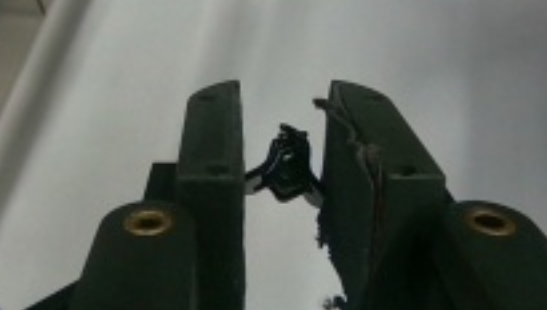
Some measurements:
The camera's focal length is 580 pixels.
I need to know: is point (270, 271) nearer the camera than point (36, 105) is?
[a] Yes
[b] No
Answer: [a]
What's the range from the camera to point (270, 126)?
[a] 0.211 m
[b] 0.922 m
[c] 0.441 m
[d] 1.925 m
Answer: [a]
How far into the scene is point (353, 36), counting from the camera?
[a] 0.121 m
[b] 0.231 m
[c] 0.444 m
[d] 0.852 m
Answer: [b]
